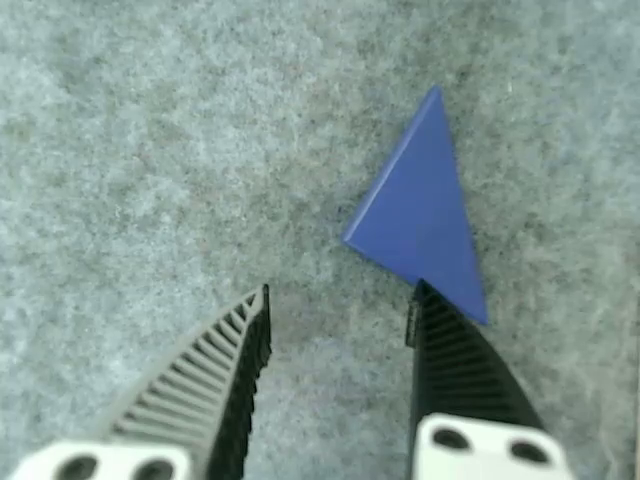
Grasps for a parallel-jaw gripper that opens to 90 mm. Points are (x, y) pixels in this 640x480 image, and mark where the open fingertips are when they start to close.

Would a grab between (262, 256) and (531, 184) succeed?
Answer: Yes

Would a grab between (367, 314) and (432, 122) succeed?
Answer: No

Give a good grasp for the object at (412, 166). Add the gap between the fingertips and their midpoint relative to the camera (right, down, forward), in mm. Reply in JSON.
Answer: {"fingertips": [[302, 246], [494, 194]], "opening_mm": 57, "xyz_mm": [23, -6, 129]}

